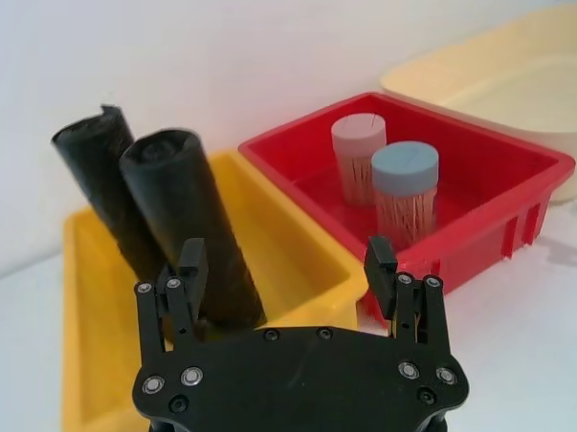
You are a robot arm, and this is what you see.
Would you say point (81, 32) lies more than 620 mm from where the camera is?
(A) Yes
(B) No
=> (B)
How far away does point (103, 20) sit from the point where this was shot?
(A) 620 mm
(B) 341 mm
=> (B)
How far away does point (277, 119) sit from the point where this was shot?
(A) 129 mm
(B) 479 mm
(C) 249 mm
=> (B)
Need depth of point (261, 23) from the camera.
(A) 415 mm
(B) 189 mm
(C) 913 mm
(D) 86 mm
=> (A)
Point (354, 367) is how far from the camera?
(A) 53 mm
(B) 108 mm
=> (B)
